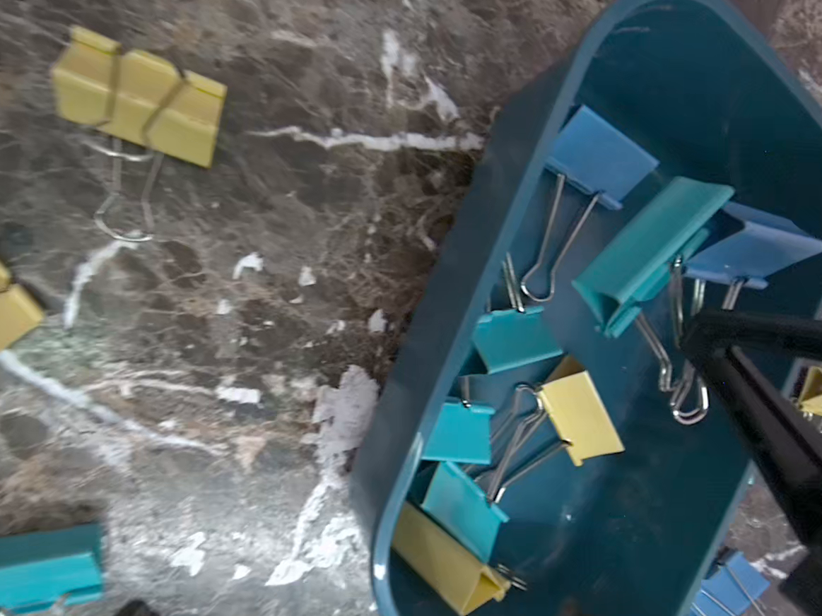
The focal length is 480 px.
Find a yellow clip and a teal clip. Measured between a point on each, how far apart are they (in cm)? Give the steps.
Yellow clip: pixel (567, 396), depth ~ 23.2 cm
Teal clip: pixel (21, 573), depth ~ 17.0 cm
Difference across the image ~ 23.0 cm
Depth difference = 23.2 - 17.0 = 6.2 cm
Total distance = sqrt(difference across the image**2 + depth difference**2) = sqrt(23.0**2 + 6.2**2) = 23.8 cm
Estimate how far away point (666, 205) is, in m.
0.176
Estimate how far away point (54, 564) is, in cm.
17.2
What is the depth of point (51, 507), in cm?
18.5
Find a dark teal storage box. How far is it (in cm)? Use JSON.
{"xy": [615, 531], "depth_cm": 23.5}
